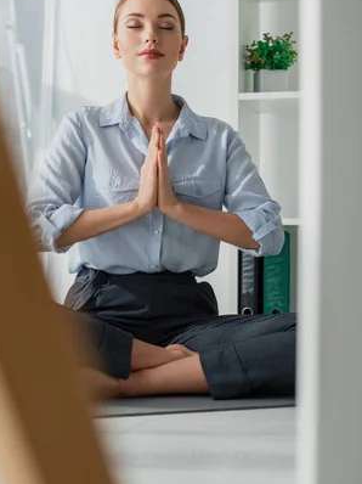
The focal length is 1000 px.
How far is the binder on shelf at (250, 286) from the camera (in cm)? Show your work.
Edges: (250, 255), (249, 314)
Physical span: about 17.1 cm
Apparent span = sqrt((250 - 249)^2 + (314 - 255)^2) = 59 px
Depth = focal length * physical span / apparent span = 1000 * 17.1 / 59 = 289.8 cm
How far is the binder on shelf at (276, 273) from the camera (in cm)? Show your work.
Edges: (285, 232), (285, 313)
Physical span: about 23.5 cm
Apparent span = 313 - 232 = 81 px
Depth = focal length * physical span / apparent span = 1000 * 23.5 / 81 = 290.1 cm
